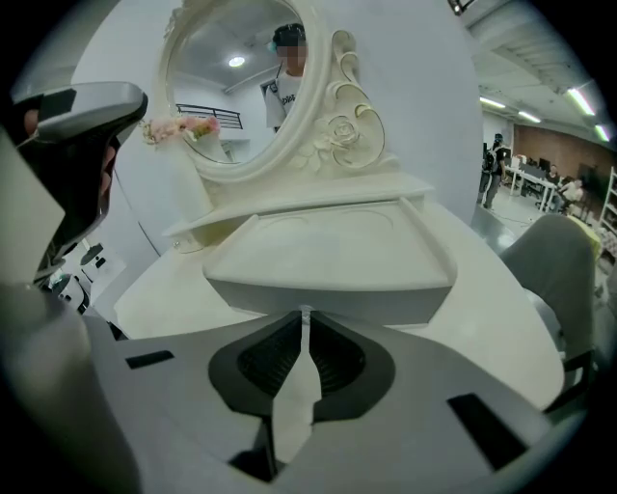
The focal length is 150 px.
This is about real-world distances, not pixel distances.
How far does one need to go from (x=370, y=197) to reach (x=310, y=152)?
0.607ft

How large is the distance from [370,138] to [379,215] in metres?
0.199

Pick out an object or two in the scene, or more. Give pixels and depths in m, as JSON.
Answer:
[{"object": "small drawer box", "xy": [328, 255], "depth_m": 0.134}]

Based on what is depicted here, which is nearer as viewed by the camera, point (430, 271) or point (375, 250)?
point (430, 271)

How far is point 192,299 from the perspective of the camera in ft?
0.721

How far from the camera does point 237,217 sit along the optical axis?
325mm

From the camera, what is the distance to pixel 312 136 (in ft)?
0.880

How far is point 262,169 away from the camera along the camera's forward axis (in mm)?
320

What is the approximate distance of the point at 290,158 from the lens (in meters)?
0.304

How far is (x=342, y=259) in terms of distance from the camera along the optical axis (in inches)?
4.91

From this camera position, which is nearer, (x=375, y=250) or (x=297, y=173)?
(x=375, y=250)

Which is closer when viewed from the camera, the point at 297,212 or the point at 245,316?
the point at 245,316

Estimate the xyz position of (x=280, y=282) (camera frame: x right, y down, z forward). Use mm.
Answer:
(-23, 33, 120)

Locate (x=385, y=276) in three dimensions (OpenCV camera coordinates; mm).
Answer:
(57, 24, 98)

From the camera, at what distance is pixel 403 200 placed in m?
0.166

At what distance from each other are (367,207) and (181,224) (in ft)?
1.631

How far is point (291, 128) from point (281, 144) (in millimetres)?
39

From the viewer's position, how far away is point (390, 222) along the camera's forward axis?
0.495 feet
